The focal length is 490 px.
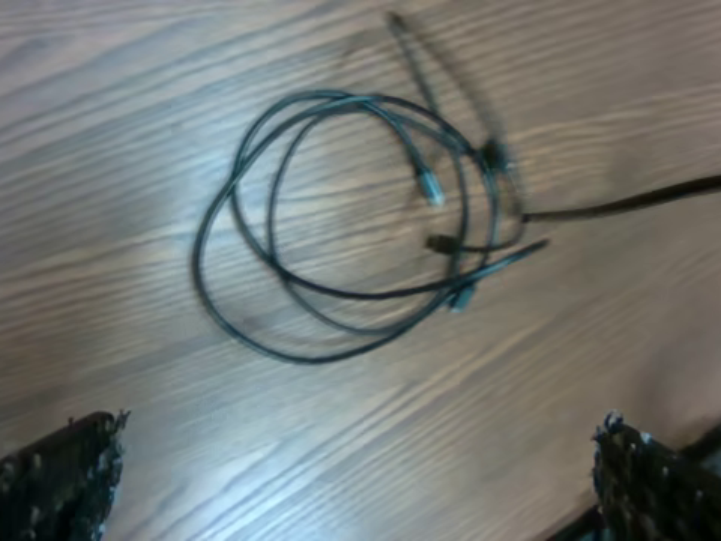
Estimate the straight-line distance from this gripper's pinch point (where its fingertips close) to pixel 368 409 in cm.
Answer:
28.3

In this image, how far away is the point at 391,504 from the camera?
384 millimetres

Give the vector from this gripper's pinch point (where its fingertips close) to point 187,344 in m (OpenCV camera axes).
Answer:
(-0.112, 0.014, 0.221)

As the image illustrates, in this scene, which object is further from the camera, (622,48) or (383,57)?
(622,48)

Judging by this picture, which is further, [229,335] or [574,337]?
[574,337]

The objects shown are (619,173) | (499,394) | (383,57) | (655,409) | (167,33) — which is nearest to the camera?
(167,33)

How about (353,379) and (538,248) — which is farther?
(538,248)

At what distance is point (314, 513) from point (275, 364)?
0.391 feet

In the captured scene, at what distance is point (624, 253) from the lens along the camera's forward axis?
1.496ft

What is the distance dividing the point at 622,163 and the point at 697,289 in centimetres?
17.0

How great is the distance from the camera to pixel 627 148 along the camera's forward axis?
0.446 m

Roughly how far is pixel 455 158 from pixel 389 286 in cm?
11.2

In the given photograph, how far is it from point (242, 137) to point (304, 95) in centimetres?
5.1

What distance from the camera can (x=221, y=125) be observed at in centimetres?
31.2

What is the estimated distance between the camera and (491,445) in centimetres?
41.6

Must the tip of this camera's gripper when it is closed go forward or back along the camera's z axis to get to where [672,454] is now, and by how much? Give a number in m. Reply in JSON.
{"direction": "back", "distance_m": 0.018}

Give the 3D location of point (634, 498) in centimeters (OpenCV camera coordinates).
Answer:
(4.7, 3.9, 8.2)

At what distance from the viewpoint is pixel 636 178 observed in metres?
0.454

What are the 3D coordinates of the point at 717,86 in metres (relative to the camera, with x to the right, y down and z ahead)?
(0.361, -0.186, 0.486)

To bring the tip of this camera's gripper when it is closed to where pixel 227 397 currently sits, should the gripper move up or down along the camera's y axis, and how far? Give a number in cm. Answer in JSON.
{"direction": "down", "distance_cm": 5.2}

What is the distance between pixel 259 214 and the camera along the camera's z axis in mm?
326

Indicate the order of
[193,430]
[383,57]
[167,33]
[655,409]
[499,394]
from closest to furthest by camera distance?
[167,33] < [193,430] < [383,57] < [499,394] < [655,409]

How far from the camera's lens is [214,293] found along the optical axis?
320mm

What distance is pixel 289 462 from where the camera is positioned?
0.350 metres

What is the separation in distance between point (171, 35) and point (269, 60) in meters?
0.060

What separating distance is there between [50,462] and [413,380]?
32.5 centimetres

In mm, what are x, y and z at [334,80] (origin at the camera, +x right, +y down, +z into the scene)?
(-18, -131, 338)
